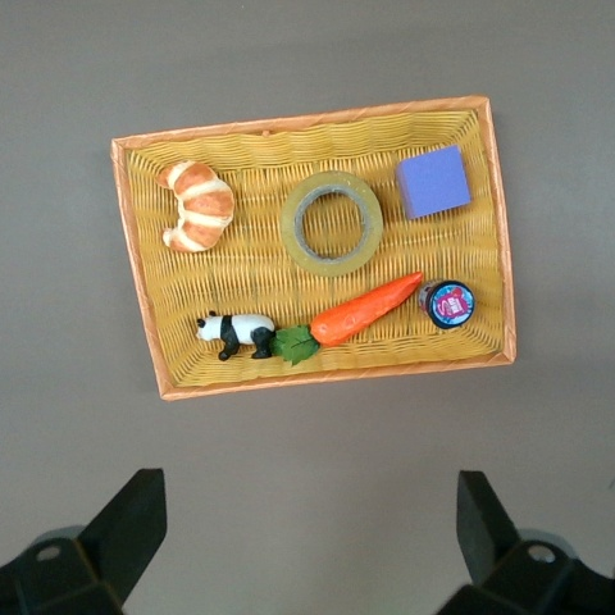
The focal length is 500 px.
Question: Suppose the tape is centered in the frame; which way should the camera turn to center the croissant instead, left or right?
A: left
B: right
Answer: A

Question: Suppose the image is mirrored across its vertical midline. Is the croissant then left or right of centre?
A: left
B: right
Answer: B

